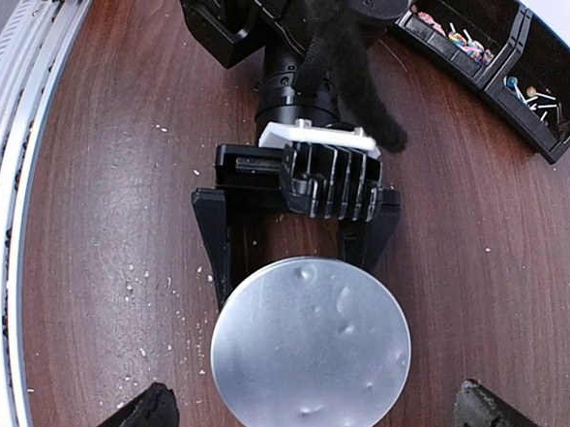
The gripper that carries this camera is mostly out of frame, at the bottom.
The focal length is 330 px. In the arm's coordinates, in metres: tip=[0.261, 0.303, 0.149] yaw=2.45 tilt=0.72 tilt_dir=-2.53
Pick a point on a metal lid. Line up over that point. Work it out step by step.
Metal lid: pixel (310, 355)
Going straight down, the gripper lands at: (294, 384)
Offset right in the picture ≈ 0.006 m
Offset up in the picture ≈ 0.013 m
Picture right, in the arm's axes = (cos(yaw), sin(yaw)) = (cos(2.45), sin(2.45)) = (-0.770, 0.638)
Picture up, in the arm's axes = (-sin(yaw), cos(yaw)) = (-0.638, -0.770)
Move = offset right · picture right + offset up · picture up = 0.006 · (-0.770, 0.638) + 0.013 · (-0.638, -0.770) = (-0.013, -0.006) m
Goal = tip + move = (0.261, 0.303) + (-0.013, -0.006) = (0.248, 0.297) m
Length of the move = √((-0.013)² + (-0.006)²) = 0.014 m
Lined up before moving (within 0.02 m)? 0.014 < 0.02, so yes
